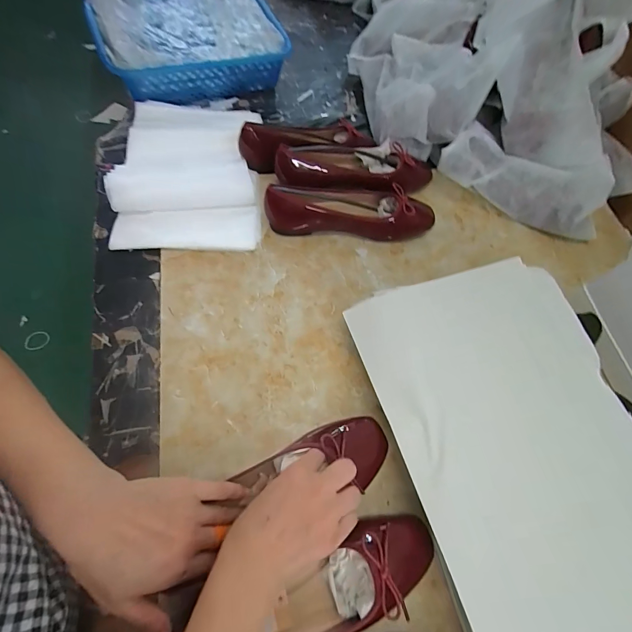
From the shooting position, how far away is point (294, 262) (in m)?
0.52

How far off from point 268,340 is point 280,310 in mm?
47

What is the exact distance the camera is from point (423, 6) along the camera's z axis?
0.68m

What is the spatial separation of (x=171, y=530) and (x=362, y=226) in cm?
43.2

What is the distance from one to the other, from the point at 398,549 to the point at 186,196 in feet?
1.69

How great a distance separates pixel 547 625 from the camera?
0.33 m

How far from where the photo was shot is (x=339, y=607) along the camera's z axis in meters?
0.32

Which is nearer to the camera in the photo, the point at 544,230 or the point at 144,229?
the point at 144,229

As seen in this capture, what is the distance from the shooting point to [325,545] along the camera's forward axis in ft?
0.95

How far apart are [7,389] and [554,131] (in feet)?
2.46

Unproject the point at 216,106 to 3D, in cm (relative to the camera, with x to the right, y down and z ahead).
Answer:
(-18.7, -39.4, 65.7)

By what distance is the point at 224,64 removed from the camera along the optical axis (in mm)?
602

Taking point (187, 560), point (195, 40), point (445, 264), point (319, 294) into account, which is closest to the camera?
point (187, 560)

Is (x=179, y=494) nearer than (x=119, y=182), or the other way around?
(x=179, y=494)

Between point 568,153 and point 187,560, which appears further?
point 568,153

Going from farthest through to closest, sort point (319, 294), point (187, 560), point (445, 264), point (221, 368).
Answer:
point (445, 264), point (319, 294), point (221, 368), point (187, 560)

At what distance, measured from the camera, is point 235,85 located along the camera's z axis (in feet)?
2.17

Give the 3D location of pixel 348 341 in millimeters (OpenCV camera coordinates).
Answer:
(43, 34, 464)

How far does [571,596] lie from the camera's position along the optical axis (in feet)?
1.11

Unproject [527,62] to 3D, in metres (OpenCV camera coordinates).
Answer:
(0.316, -0.380, 0.523)

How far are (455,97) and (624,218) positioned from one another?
1.317 ft

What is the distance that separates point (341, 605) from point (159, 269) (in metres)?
0.44

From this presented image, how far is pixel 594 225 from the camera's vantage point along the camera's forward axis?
57.2 centimetres
